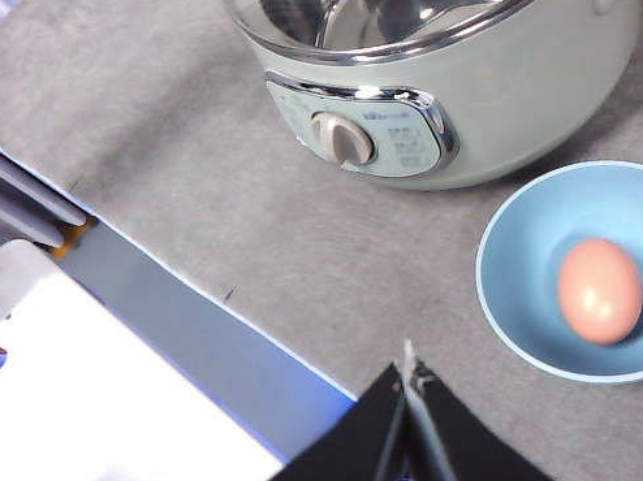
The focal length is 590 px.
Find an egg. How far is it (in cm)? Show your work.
Pixel: (599, 280)
Edge pixels: (600, 238), (600, 343)
Apparent span = 343 - 238 = 105 px
Actual span ≈ 5.6 cm
Distance = focal length * actual span / apparent span = 590 * 5.6 / 105 = 31.5 cm
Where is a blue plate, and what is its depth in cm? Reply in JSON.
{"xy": [637, 206], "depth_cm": 32.0}
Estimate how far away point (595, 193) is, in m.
0.325
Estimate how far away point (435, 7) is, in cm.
45.8
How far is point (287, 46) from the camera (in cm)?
32.2
